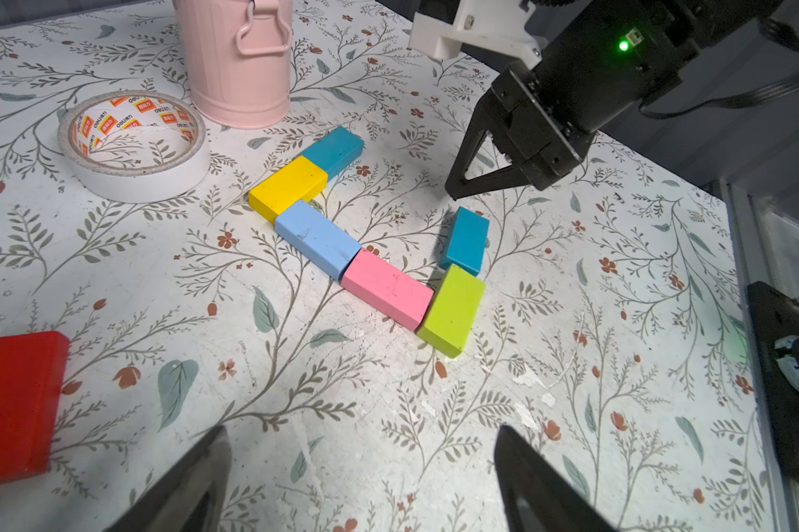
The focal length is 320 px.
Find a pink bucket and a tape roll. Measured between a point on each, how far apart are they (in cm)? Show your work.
Pink bucket: at (234, 51), depth ≈ 24.2 cm
Tape roll: at (138, 179), depth ≈ 21.3 cm
Difference across the image ≈ 11.2 cm
Depth difference = 24.2 - 21.3 = 2.9 cm
Total distance = √(difference across the image² + depth difference²) = √(11.2² + 2.9²) = 11.6 cm
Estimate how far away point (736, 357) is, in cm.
28.3
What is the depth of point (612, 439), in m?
0.215
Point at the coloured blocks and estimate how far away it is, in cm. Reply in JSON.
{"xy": [387, 291], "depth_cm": 22.0}
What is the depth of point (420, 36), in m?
0.223
